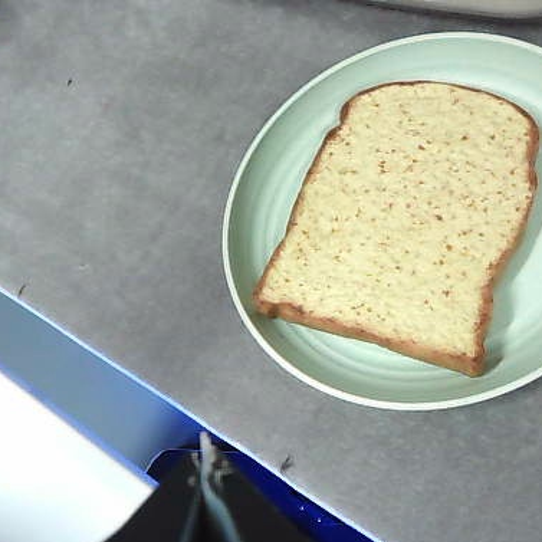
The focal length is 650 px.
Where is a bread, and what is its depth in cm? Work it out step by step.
Pixel: (406, 226)
Opposite edges: (366, 340), (441, 83)
Apparent size = √((441 - 366)² + (340 - 83)²) = 268 px
Physical size ≈ 14.1 cm
Depth = focal length · physical size / apparent size = 650 · 14.1 / 268 = 34.2 cm
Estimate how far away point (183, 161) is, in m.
0.410
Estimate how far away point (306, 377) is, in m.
0.323
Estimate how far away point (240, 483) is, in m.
0.113
